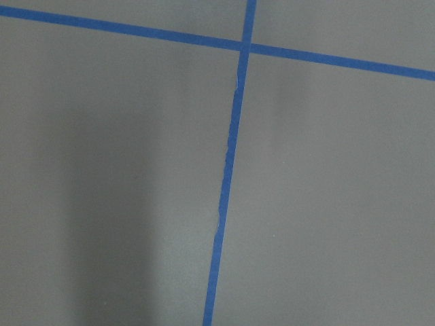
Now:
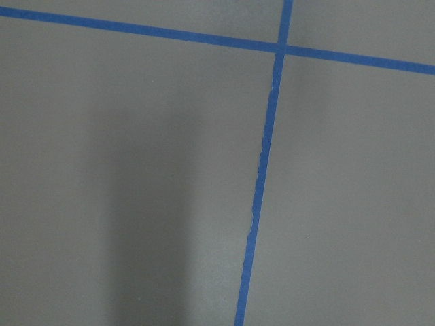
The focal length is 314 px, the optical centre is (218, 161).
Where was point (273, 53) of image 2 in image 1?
[237, 52]
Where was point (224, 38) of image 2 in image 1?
[187, 35]
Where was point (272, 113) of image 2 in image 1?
[237, 112]
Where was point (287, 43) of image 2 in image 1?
[252, 41]
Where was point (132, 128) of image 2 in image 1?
[93, 128]
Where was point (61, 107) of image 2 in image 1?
[14, 107]
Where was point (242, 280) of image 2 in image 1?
[210, 280]
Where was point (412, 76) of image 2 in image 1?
[373, 75]
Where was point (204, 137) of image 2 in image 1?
[168, 137]
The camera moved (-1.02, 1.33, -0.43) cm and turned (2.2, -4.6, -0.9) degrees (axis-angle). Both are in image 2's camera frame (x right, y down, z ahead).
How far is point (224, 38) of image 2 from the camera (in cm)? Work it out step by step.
Same point in image 1: (187, 35)
Lens distortion: small
Corrected for the turn = (187, 35) rotated by (-2.2, 4.6, 0.9) degrees = (214, 49)
Shift in y = 49 - 38 = 11 px
Pixels from centre = 49 - 161 = -112 px
Depth = (focal length * move down - pixels from centre * move ahead) / shift = (314 * 1.33 - (-112) * (-0.43)) / 11 = (417.62 - 48.16) / 11 = 369.46 / 11 = 33.6 cm
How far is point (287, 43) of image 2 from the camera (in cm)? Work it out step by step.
Same point in image 1: (252, 41)
Lens distortion: small
Corrected for the turn = (252, 41) rotated by (-2.2, 4.6, 0.9) degrees = (279, 54)
Shift in y = 54 - 43 = 11 px
Pixels from centre = 54 - 161 = -107 px
Depth = (focal length * move down - pixels from centre * move ahead) / shift = (314 * 1.33 - (-107) * (-0.43)) / 11 = (417.62 - 46.01) / 11 = 371.61 / 11 = 33.8 cm
